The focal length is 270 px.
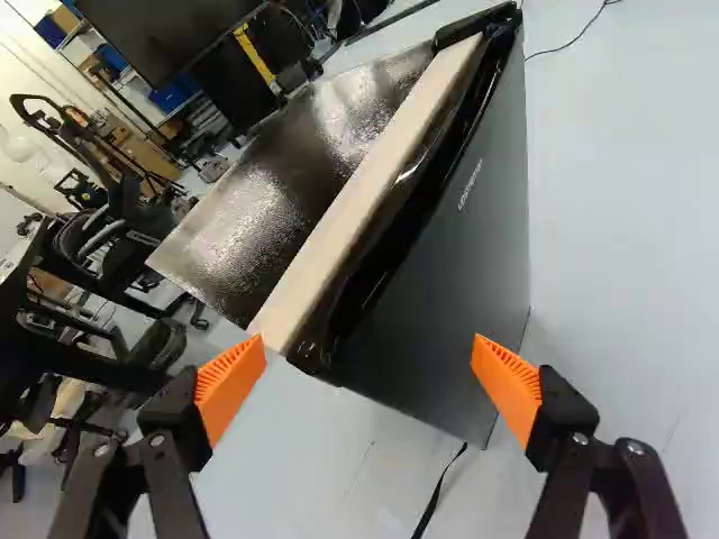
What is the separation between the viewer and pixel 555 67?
1.531 meters

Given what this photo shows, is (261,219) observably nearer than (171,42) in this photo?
Yes

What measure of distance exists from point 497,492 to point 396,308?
29.73 inches

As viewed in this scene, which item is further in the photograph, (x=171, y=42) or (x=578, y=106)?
(x=171, y=42)

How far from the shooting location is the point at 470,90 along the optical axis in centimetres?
27.3

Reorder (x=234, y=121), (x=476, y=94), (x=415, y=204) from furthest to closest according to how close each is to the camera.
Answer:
1. (x=234, y=121)
2. (x=476, y=94)
3. (x=415, y=204)

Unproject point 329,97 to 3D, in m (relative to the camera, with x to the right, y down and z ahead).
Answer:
(-0.064, -0.288, 0.417)

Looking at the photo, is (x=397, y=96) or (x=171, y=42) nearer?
(x=397, y=96)

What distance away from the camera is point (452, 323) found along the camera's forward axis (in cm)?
31.9

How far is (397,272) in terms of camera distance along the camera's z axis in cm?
20.6

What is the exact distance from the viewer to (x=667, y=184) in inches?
35.70

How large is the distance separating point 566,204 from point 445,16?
10.065 feet

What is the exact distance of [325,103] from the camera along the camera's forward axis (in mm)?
409

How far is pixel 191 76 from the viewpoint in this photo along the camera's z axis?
2.982 m

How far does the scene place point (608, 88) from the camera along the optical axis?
1.269 metres

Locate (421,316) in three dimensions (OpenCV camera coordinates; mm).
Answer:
(48, 33, 252)

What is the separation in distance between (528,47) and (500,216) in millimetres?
2216

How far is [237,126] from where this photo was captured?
348.0 centimetres

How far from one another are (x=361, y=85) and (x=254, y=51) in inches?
179.77

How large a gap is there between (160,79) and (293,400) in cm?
364.5

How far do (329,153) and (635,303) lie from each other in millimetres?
963

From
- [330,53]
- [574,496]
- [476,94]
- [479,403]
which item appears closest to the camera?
[574,496]

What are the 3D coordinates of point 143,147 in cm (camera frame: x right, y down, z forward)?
(-304.9, -178.5, 352.5)
